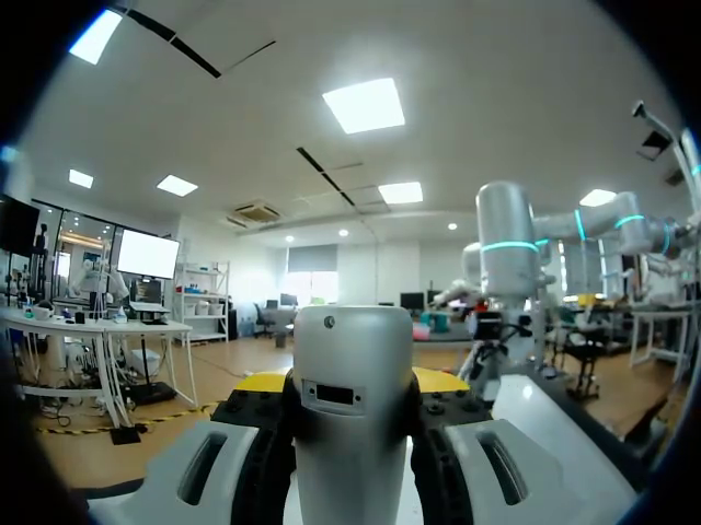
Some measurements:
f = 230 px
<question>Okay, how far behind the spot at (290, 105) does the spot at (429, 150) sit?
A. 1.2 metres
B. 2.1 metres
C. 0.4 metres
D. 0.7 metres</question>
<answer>D.</answer>
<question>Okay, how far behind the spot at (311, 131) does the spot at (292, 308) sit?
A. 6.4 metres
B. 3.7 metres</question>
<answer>B.</answer>
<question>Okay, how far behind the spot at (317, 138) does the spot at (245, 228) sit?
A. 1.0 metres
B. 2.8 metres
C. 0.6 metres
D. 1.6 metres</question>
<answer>B.</answer>
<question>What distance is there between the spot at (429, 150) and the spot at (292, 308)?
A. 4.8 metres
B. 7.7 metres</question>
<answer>A.</answer>
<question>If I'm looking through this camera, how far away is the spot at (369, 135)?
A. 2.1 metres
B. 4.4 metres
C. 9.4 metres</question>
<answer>A.</answer>
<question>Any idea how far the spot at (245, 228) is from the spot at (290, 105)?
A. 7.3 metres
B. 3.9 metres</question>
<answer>B.</answer>
